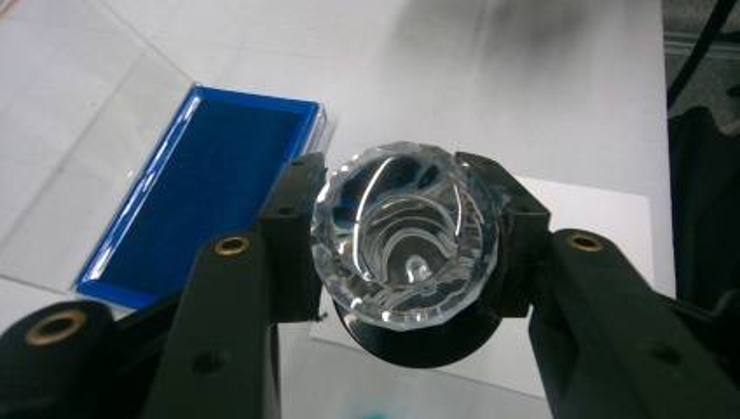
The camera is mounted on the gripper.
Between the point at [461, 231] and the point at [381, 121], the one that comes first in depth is the point at [461, 231].
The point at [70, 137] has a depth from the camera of 248mm.
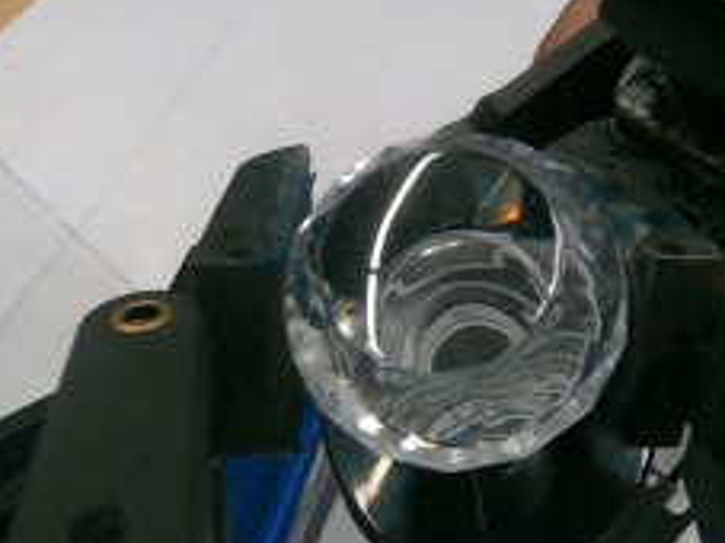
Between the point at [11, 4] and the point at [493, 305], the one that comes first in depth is the point at [493, 305].
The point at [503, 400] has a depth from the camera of 80mm.
